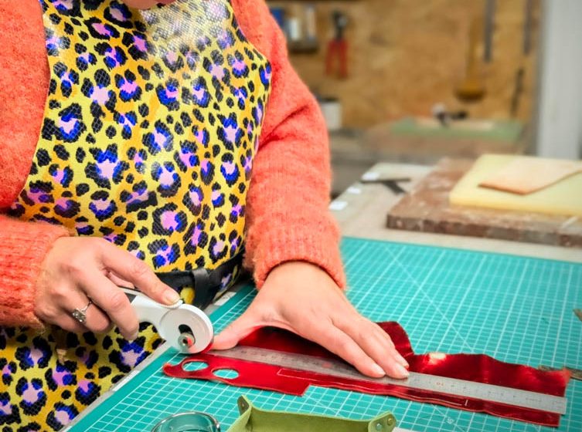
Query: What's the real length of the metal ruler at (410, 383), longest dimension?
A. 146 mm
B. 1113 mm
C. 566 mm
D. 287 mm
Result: D.
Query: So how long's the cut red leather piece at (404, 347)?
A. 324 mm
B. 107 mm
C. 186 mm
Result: A.
